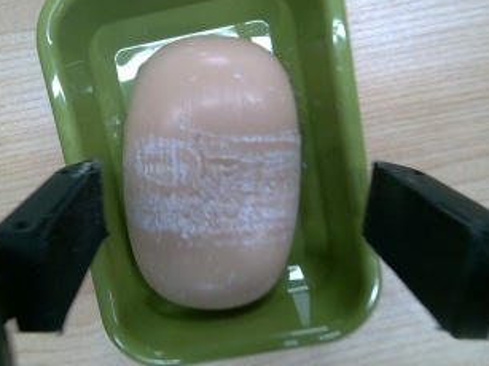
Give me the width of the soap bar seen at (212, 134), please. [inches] about 2.1 inches
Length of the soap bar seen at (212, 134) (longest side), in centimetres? about 8.6 centimetres
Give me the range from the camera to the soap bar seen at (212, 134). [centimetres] about 10.2 centimetres
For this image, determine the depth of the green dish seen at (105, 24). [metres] about 0.117 metres
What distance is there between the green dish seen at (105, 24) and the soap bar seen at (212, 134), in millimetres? about 55 millimetres
